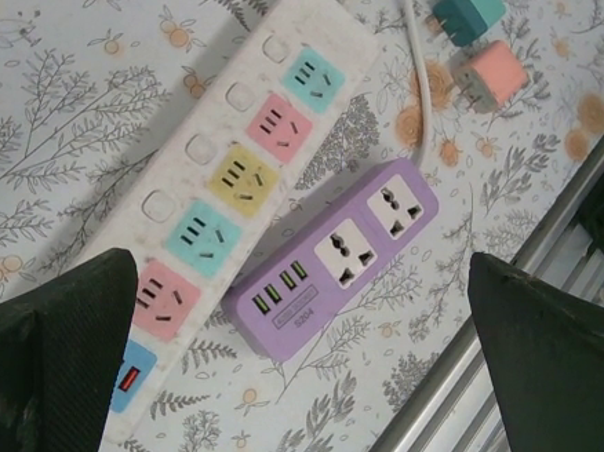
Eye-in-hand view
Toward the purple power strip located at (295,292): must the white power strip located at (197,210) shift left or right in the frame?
right
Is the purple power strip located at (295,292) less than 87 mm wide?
yes
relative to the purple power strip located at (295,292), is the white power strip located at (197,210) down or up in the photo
up
